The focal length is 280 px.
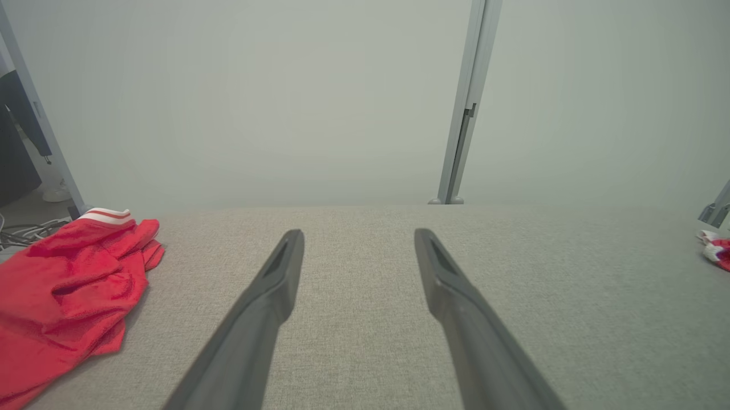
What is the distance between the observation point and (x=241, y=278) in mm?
306

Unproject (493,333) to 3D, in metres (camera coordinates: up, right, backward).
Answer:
(-0.026, 0.029, -0.063)

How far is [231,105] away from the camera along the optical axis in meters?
0.64

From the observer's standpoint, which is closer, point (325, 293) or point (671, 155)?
point (325, 293)

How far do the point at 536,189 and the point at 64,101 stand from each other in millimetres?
1237

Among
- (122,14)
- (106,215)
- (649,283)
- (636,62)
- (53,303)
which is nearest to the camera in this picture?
(53,303)

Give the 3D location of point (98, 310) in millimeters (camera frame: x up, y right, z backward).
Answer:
(-76, -221, -223)

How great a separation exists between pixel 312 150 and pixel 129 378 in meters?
0.58

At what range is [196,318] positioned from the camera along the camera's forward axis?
0.853 feet

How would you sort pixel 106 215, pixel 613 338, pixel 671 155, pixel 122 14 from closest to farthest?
1. pixel 613 338
2. pixel 106 215
3. pixel 122 14
4. pixel 671 155

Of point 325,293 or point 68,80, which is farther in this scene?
point 68,80

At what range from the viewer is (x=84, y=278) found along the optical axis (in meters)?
0.24

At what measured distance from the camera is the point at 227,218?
0.44m

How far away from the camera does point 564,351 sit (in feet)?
0.78

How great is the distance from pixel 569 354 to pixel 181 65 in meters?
0.81

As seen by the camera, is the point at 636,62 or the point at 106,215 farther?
the point at 636,62

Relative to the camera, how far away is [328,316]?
26.5 centimetres

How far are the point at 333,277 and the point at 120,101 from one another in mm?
678

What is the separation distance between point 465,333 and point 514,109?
81.0 cm

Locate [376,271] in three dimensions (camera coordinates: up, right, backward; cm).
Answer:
(-6.1, 1.3, -32.0)

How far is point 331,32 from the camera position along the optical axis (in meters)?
0.59

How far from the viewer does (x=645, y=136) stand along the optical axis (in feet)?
2.56

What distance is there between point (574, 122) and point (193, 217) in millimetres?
936
